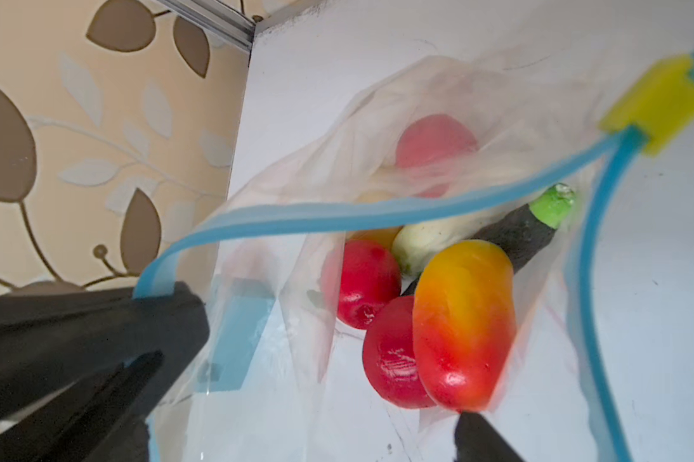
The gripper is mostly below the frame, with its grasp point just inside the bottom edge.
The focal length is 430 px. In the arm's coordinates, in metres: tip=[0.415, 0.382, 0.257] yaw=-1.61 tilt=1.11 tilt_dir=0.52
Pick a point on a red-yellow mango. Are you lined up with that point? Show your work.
Red-yellow mango: at (463, 326)
Going straight down, the gripper lands at: (603, 402)
Offset right in the picture ~ -0.019 m
Offset up in the picture ~ 0.034 m
Picture right, in the arm's axes = (cos(yaw), sin(yaw)) = (cos(-1.61), sin(-1.61)) = (-0.039, -0.999)
Picture up, in the arm's axes = (-sin(yaw), cos(yaw)) = (0.999, -0.039)
Move = offset right * picture right + offset up * picture up = -0.019 * (-0.039, -0.999) + 0.034 * (0.999, -0.039) = (0.035, 0.018) m
New position = tip + move = (0.415, 0.382) + (0.035, 0.018) = (0.450, 0.400) m
Length of the move = sqrt(0.035**2 + 0.018**2) = 0.039 m
Lined up (within 0.02 m)? 0.039 >= 0.02, so no
